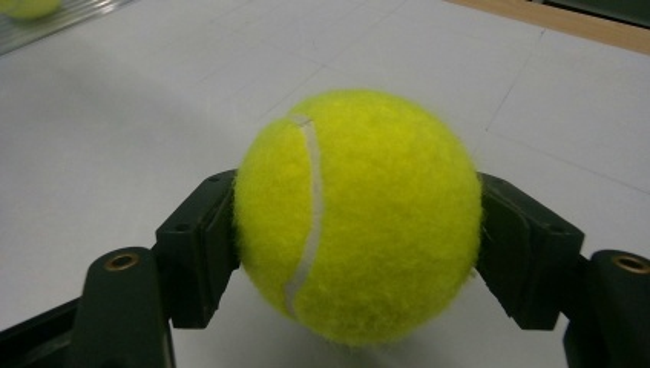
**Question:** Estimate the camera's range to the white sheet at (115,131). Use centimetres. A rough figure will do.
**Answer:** Approx. 20 centimetres.

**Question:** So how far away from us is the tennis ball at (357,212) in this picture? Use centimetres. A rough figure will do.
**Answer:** Approx. 6 centimetres.

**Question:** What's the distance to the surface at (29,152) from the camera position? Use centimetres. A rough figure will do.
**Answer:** Approx. 19 centimetres.

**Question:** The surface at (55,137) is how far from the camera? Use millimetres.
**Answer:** Approx. 198 millimetres.

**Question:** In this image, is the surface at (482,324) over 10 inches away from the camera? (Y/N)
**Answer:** N.

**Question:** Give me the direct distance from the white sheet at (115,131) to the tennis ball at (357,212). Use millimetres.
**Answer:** Approx. 200 millimetres.

